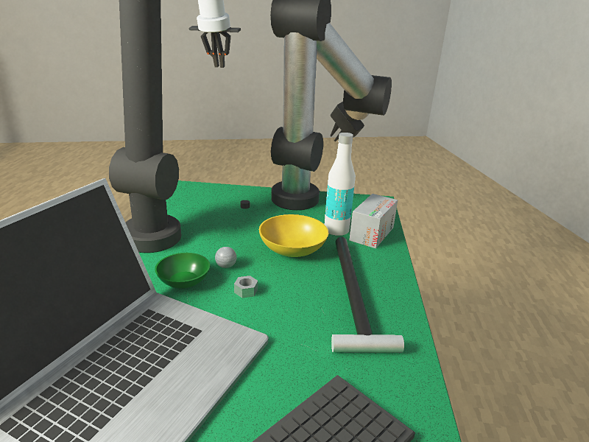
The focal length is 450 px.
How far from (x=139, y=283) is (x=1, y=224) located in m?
0.240

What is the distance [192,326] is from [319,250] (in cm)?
35.1

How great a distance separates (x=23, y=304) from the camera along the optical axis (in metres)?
0.621

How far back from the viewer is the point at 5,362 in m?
0.593

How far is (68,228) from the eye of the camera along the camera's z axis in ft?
2.260

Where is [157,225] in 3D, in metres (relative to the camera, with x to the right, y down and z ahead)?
(-0.287, 0.010, 0.955)

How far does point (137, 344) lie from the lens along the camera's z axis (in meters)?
0.693

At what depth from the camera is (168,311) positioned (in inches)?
30.21

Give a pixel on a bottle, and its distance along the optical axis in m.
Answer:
(340, 188), 1.001 m

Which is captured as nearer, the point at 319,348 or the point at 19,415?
the point at 19,415

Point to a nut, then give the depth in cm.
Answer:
(246, 286), 82.5 cm

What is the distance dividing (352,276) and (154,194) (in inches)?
16.48

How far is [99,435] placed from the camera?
0.554m

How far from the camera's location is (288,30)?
38.64 inches

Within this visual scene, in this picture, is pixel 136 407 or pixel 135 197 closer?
pixel 136 407

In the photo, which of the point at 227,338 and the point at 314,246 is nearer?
the point at 227,338

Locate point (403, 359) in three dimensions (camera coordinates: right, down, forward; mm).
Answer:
(169, 216, 708)

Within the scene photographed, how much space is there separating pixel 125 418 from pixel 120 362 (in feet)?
0.331

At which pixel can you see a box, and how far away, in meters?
[372,220], 0.984 meters

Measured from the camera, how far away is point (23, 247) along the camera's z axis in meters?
0.630

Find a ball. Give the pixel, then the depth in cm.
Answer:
[225,257], 88.7 cm
